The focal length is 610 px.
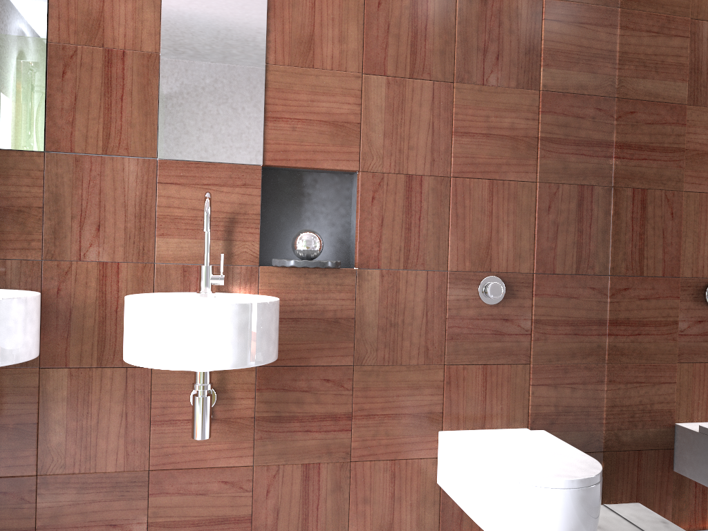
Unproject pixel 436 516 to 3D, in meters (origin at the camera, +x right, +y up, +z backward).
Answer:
(0.28, -0.85, -2.08)

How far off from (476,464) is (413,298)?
1.85ft

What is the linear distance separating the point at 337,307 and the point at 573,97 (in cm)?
111

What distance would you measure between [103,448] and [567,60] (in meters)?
1.99

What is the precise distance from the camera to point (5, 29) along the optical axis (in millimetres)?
1762

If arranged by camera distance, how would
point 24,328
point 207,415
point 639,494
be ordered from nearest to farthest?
point 24,328
point 207,415
point 639,494

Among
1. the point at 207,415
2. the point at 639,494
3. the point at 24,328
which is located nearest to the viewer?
the point at 24,328

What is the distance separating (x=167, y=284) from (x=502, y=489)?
44.7 inches

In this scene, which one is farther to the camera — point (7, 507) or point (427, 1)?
point (427, 1)

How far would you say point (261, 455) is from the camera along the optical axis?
195 centimetres

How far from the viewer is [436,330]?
2.07 m

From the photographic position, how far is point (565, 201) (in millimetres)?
2152

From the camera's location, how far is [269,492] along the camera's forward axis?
77.1 inches

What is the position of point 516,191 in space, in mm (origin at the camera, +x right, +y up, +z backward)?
(563, 257, -2119)

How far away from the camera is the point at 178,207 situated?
1881mm

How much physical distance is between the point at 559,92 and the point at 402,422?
1.26 m

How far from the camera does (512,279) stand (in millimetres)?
2123

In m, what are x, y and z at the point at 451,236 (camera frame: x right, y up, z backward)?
(0.33, 0.10, -2.07)

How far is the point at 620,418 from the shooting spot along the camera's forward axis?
212cm

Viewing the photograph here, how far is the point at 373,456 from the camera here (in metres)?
2.03

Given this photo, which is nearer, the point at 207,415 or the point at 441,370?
the point at 207,415

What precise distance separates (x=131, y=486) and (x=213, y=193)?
0.93 metres
